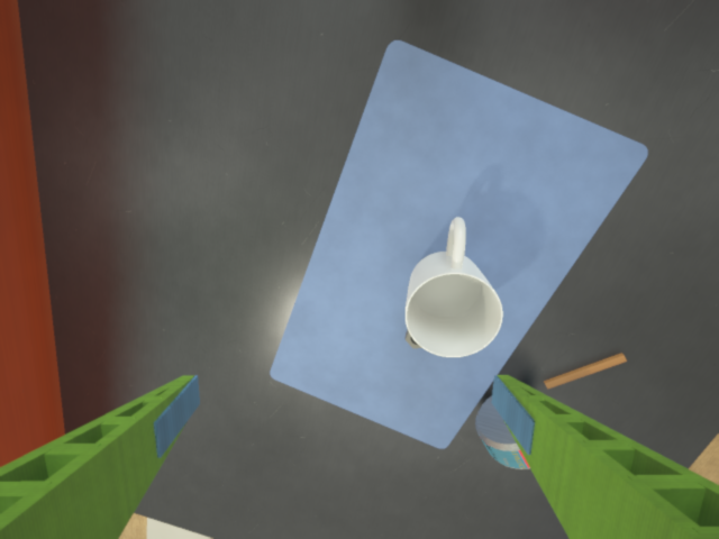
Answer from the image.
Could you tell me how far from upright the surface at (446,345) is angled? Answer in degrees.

2°

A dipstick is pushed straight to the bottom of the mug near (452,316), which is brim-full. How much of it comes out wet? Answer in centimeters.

7.3 centimeters

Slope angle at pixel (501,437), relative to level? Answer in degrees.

89°

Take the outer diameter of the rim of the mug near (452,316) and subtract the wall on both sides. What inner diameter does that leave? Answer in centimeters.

8.3 centimeters

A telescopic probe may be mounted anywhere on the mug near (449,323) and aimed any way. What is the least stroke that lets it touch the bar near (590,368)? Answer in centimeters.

13.1 centimeters

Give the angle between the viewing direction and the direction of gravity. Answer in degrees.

21°

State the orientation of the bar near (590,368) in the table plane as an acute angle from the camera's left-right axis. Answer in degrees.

32°

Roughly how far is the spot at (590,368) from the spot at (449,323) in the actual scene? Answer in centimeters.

17.1 centimeters

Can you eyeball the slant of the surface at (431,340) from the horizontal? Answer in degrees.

88°

